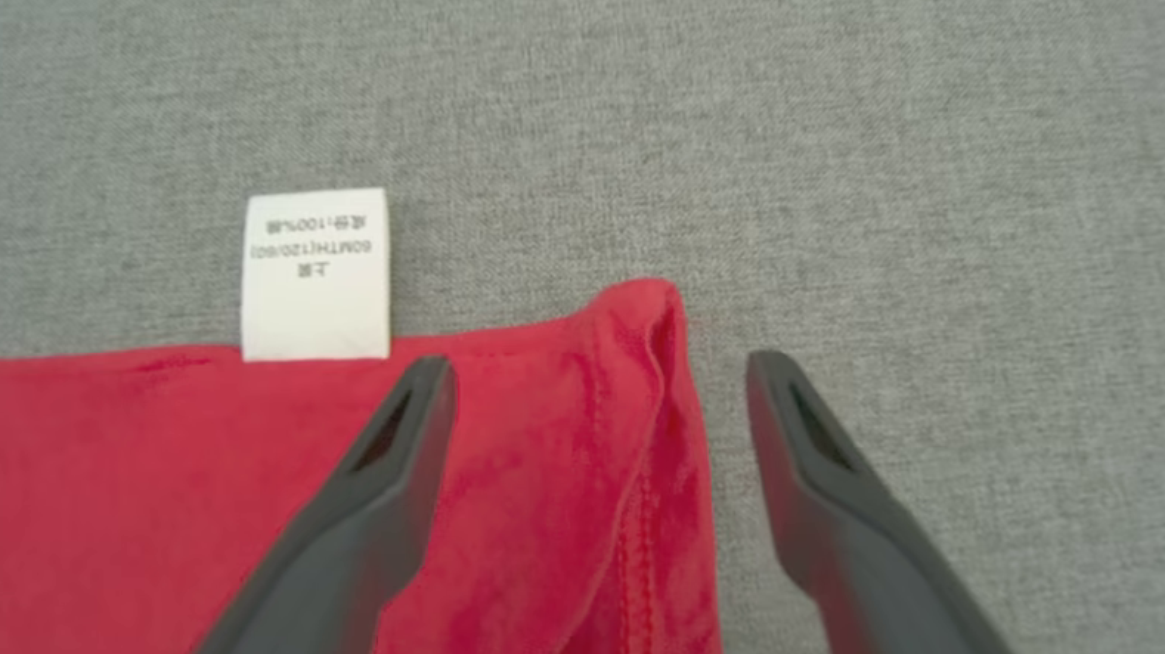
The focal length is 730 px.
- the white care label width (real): 0.03 m
